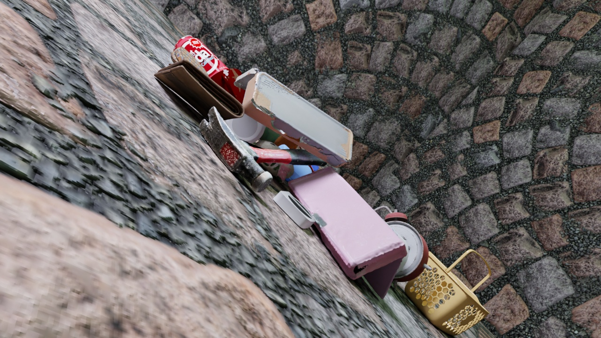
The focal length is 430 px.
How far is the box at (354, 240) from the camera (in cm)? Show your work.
Edges: (290, 180), (389, 288)
Physical size ≈ 23.3 cm
Apparent size = √((389 − 290)² + (288 − 180)²) = 147 px
Distance from the camera = focal length × physical size ÷ apparent size = 430 × 23.3 ÷ 147 = 68.2 cm
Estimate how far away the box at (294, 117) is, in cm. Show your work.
Edges: (235, 80), (351, 158)
Physical size ≈ 24.1 cm
Apparent size = √((351 − 235)² + (158 − 80)²) = 140 px
Distance from the camera = focal length × physical size ÷ apparent size = 430 × 24.1 ÷ 140 = 74.0 cm
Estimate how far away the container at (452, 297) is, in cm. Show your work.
Edges: (407, 281), (484, 281)
Physical size ≈ 16.4 cm
Apparent size = 484 − 407 = 77 px
Distance from the camera = focal length × physical size ÷ apparent size = 430 × 16.4 ÷ 77 = 91.6 cm
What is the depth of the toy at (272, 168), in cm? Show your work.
Edges: (259, 140), (286, 179)
Physical size ≈ 8.5 cm
Apparent size = √((286 − 259)² + (179 − 140)²) = 47 px
Distance from the camera = focal length × physical size ÷ apparent size = 430 × 8.5 ÷ 47 = 77.8 cm
